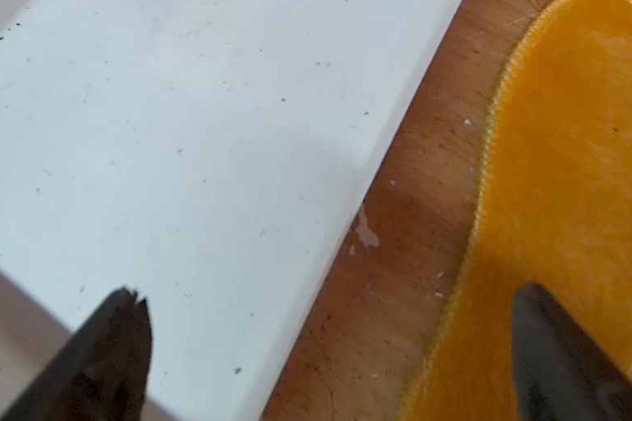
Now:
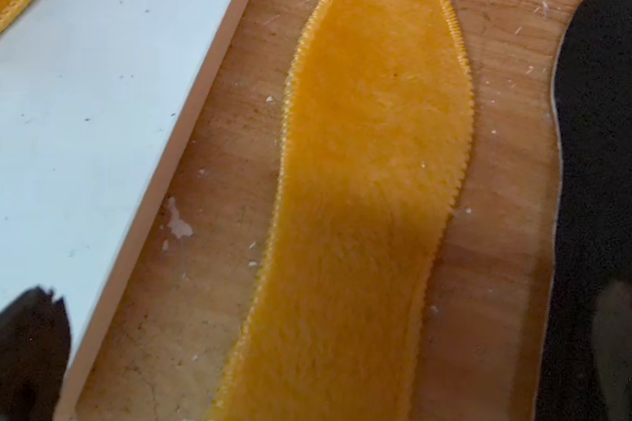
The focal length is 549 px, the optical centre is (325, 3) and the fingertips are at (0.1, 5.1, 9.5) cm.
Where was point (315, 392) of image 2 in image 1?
out of view
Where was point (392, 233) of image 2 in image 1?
[599, 308]
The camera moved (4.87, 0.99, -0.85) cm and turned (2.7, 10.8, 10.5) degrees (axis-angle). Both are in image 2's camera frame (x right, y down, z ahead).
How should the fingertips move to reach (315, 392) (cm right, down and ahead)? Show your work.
Match in image 1: out of view, so can't triangulate
Depth by eye ≈ 18.1 cm
Right of the camera ≈ -0.3 cm
Down from the camera ≈ 12.0 cm
From the fingertips = (right, down, depth) - fingertips = (-0.3, 12.0, 18.1) - (0.1, 5.1, 9.5) = (-0.4, 6.9, 8.6) cm
Would the fingertips close on that exact spot? no
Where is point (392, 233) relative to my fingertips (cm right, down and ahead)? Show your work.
Match in image 1: (599, 308)
Lens distortion: small
Without the rotation = (599, 308) rotated by (-2.7, -10.8, -10.5) degrees = (534, 273)
Shift in x = 534 - 392 = 142 px
Pixels from centre = 534 - 325 = 209 px
Depth = (focal length * move right - pixels from centre * move ahead) / shift = (549 * 4.87 - 209 * (-0.85)) / 142 = (2673.63 - (-177.65)) / 142 = 2851.28 / 142 = 20.1 cm
Right of the camera ≈ 2.4 cm
Down from the camera ≈ 7.9 cm
From the fingertips = (right, down, depth) - fingertips = (2.4, 7.9, 20.1) - (0.1, 5.1, 9.5) = (2.3, 2.8, 10.6) cm
Would the fingertips close on that exact spot? no
